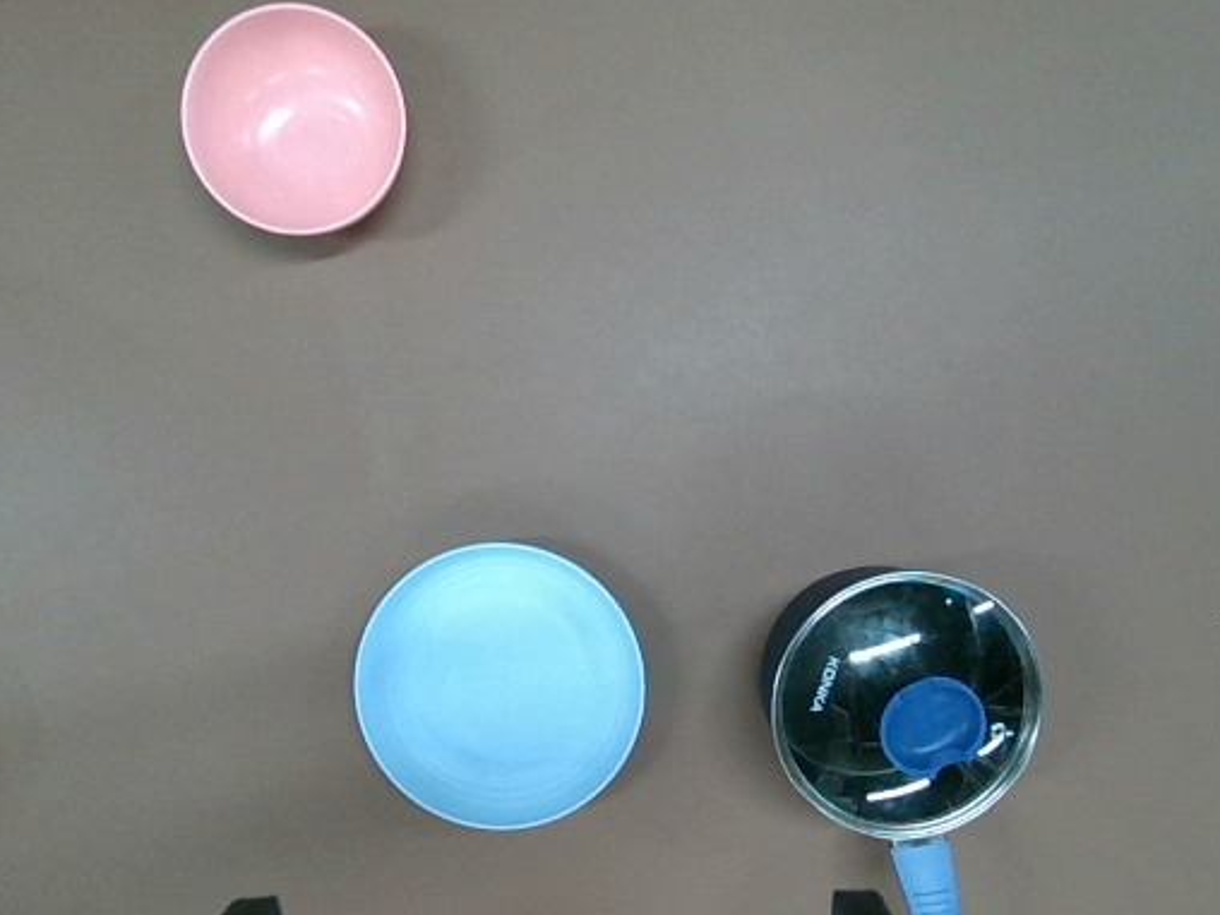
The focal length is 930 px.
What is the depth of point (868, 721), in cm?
58.9
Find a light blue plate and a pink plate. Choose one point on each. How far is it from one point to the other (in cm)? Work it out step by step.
Light blue plate: at (500, 678), depth ≈ 66.4 cm
Pink plate: at (291, 94), depth ≈ 60.8 cm
Gap across the image ≈ 41.2 cm
Depth gap = 66.4 - 60.8 = 5.6 cm
Distance = √(gap across the image² + depth gap²) = √(41.2² + 5.6²) = 41.6 cm
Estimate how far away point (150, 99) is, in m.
0.61
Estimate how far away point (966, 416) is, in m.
0.65
